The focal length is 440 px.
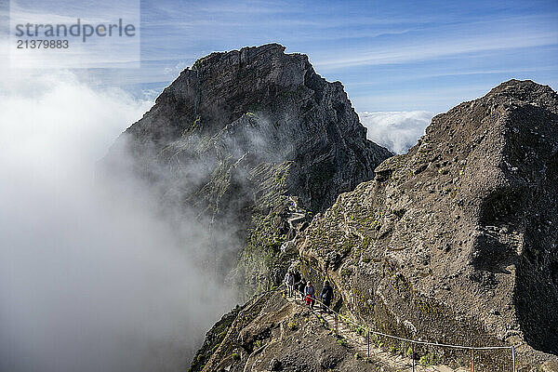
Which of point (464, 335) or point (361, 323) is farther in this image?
point (361, 323)

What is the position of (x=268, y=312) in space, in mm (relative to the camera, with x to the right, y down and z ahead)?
(-745, 8843, 30969)

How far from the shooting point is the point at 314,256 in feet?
99.1

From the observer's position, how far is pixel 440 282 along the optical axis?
797 inches

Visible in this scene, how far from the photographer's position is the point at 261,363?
25.0 m

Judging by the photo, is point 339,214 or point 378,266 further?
point 339,214

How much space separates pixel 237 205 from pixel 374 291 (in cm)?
5388

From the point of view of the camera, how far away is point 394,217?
992 inches

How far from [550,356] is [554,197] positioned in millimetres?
8969

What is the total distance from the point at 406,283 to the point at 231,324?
23.4m

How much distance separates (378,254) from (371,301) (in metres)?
2.59

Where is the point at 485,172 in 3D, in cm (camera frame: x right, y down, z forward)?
(1002, -65, 2153)

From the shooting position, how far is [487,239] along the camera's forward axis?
66.1 ft

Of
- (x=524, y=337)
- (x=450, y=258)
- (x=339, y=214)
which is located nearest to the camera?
(x=524, y=337)

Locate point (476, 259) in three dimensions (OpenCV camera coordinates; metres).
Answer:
(8.81, 3.25, 19.81)

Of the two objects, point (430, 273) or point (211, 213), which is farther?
point (211, 213)

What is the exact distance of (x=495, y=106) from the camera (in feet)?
78.3

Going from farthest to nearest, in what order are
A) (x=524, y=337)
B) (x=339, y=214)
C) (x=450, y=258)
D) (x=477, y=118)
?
1. (x=339, y=214)
2. (x=477, y=118)
3. (x=450, y=258)
4. (x=524, y=337)

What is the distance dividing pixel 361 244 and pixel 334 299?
12.8ft

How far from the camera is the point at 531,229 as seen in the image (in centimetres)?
2072

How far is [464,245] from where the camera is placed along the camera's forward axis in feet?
67.4

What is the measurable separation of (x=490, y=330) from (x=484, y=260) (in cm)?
313

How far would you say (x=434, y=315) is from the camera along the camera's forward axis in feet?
65.4
